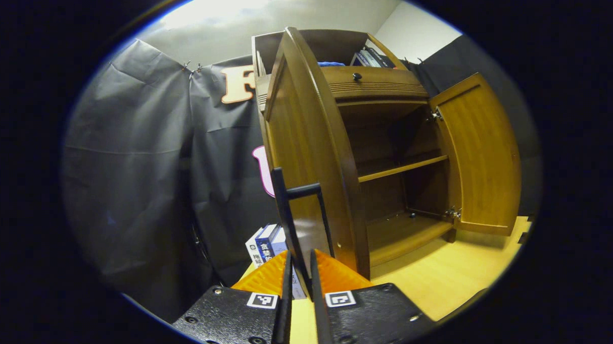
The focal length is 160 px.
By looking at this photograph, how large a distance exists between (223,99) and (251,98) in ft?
0.51

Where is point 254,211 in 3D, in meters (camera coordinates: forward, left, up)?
(0.699, 0.240, -0.208)

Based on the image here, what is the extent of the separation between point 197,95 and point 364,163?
95.7cm

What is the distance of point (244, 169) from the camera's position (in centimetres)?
70.8

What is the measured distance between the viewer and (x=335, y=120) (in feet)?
0.44

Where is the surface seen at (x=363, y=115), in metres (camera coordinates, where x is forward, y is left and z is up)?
(0.479, -0.187, 0.210)

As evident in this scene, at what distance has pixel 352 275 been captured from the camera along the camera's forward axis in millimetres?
83

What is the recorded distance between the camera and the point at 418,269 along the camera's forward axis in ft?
1.01

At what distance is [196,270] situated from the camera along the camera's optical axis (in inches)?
16.17

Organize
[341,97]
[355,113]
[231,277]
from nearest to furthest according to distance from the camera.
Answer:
[341,97] < [355,113] < [231,277]

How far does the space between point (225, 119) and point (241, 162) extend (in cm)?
26.7

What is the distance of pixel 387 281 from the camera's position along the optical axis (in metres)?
0.31

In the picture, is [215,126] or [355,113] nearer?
[355,113]

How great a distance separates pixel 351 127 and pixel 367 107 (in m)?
0.23

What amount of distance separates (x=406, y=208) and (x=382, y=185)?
0.712ft

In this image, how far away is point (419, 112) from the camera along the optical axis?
448 mm

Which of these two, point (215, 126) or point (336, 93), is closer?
point (336, 93)

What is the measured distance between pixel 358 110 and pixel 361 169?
33.7 centimetres

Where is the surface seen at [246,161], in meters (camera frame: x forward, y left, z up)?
(0.713, 0.276, 0.056)

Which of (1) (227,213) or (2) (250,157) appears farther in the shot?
(2) (250,157)

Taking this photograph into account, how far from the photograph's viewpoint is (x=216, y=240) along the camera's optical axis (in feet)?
1.77

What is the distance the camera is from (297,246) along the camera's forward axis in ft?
0.37

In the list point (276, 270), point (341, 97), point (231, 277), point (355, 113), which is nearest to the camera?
point (276, 270)
